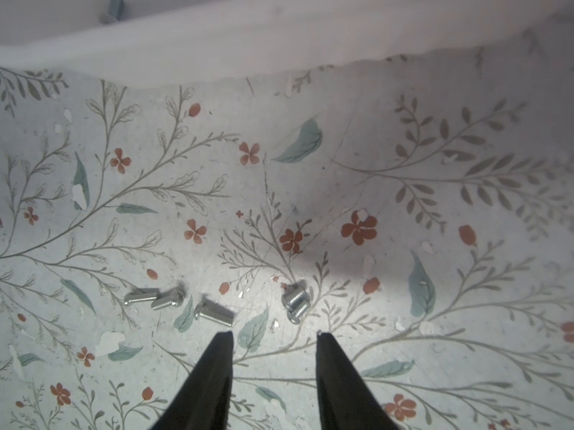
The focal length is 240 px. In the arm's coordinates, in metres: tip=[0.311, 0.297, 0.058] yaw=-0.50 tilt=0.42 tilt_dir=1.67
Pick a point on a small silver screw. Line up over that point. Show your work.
Small silver screw: at (291, 297)
Spot straight below the gripper: (291, 299)
Error right in the image ~ 0.000 m
Error up in the image ~ 0.001 m
Image right, in the arm's axes = (cos(yaw), sin(yaw)) = (cos(-0.50), sin(-0.50)) = (0.878, -0.479)
Image up, in the arm's axes = (-sin(yaw), cos(yaw)) = (0.479, 0.878)
Move = error right * image right + error up * image up = 0.000 * (0.878, -0.479) + 0.001 * (0.479, 0.878) = (0.000, 0.001) m
Target = tip + move = (0.311, 0.297) + (0.000, 0.001) = (0.311, 0.298) m
Distance to move = sqrt(0.000**2 + 0.001**2) = 0.001 m
Lined up before the move (within 0.02 m)? 0.001 < 0.02, so yes
